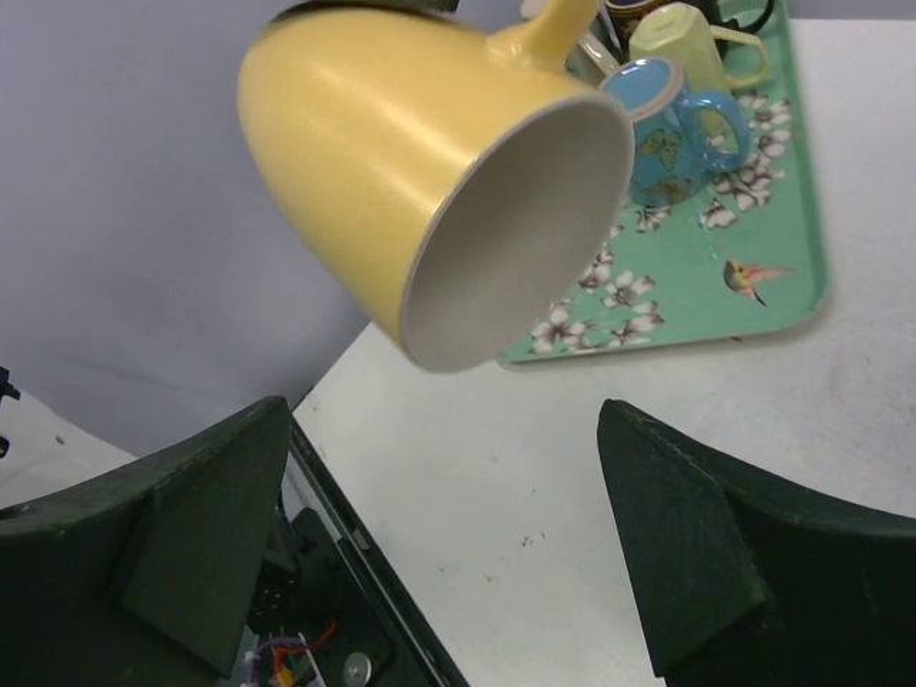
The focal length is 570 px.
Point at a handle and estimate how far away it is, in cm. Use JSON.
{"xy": [710, 100], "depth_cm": 46.2}
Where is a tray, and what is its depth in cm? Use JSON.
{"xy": [726, 264], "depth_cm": 48.6}
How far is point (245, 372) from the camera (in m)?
0.717
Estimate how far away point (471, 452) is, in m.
0.540
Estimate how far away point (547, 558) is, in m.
0.446
